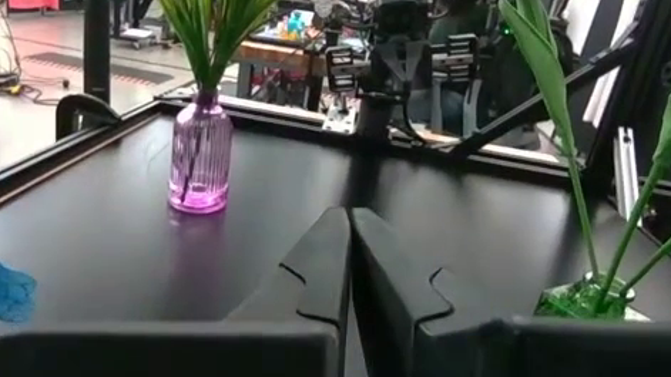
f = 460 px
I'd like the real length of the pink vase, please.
0.124 m.
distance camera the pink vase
0.464 m.
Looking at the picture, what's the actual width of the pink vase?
0.058 m.
